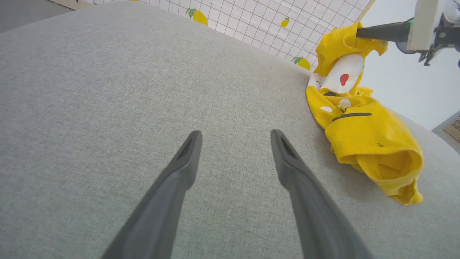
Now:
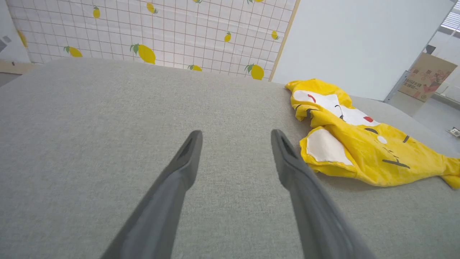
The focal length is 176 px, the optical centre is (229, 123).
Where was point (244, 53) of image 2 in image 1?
[296, 43]
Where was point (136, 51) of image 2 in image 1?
[190, 16]
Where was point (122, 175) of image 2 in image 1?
[183, 116]
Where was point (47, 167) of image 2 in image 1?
[116, 89]
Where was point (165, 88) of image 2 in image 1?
[226, 52]
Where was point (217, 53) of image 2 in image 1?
[269, 36]
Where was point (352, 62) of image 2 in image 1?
[407, 83]
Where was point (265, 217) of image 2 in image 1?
hidden
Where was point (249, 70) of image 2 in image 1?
[296, 62]
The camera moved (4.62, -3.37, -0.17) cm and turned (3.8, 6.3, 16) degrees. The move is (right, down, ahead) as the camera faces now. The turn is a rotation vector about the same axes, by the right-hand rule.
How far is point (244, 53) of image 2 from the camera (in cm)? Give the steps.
Same point in image 1: (296, 43)
Lens distortion: small
Corrected for the turn = (296, 43) rotated by (-3.8, -6.3, -16) degrees = (252, 47)
Parallax in x = 252 - 244 = 8 px, too small to triangulate
Depth ≈ 93.1 cm
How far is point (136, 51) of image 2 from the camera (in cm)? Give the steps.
Same point in image 1: (190, 16)
Lens distortion: small
Corrected for the turn = (190, 16) rotated by (-3.8, -6.3, -16) degrees = (144, 45)
Parallax in x = 144 - 136 = 8 px, too small to triangulate
Depth ≈ 86.5 cm
